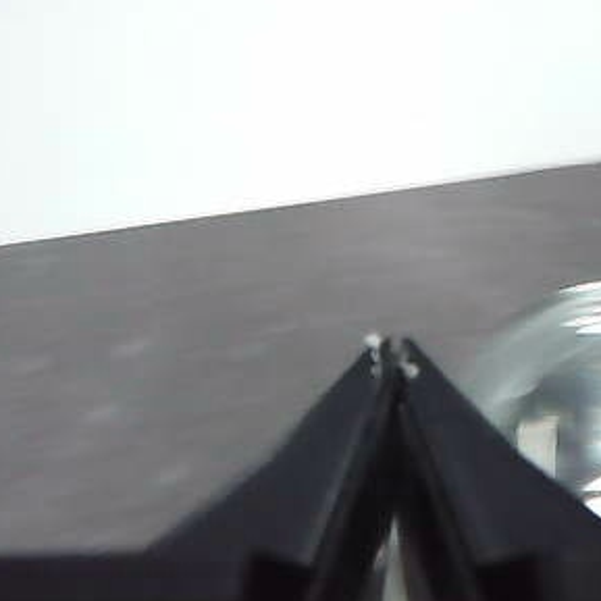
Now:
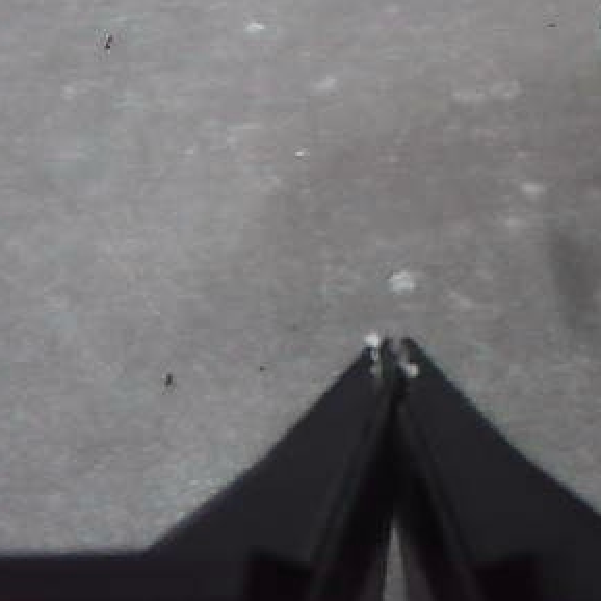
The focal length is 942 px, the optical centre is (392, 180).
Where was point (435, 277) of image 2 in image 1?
out of view
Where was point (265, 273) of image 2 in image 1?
out of view
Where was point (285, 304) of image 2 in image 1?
out of view
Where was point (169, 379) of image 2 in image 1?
out of view
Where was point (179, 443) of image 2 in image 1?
out of view
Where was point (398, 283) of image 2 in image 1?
out of view
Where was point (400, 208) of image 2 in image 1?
out of view
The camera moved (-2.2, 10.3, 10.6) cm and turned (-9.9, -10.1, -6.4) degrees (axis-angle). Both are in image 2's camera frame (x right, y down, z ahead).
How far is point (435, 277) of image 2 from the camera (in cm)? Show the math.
Match in image 1: out of view, so can't triangulate
Depth ≈ 33.1 cm
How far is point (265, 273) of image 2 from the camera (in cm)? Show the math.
Match in image 1: out of view, so can't triangulate
Depth ≈ 33.6 cm
